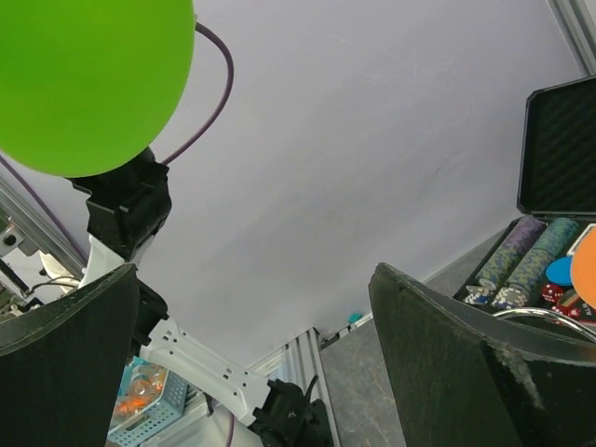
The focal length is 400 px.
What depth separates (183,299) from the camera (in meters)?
0.868

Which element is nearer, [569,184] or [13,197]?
[569,184]

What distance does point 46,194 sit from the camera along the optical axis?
29.65 inches

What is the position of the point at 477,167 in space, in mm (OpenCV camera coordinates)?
(352, -111, 832)

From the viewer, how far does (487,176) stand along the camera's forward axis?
2.760 ft

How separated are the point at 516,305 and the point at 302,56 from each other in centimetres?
52.2

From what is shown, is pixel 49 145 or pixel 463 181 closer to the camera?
pixel 49 145

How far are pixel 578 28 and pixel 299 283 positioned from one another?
682 millimetres

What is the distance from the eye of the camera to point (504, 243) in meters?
0.671

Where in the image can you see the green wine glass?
(65, 79)

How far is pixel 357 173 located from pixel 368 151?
0.157 ft

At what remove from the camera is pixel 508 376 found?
7.1 centimetres

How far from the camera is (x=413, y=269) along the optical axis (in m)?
0.900

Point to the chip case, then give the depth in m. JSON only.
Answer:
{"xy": [573, 168], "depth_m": 0.660}

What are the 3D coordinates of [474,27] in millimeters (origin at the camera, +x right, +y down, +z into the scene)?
(308, -345, 739)

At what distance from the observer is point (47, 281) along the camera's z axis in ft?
2.465

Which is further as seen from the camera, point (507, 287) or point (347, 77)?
point (347, 77)

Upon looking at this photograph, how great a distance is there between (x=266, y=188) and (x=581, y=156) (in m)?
0.514

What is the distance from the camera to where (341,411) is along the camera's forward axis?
2.248ft
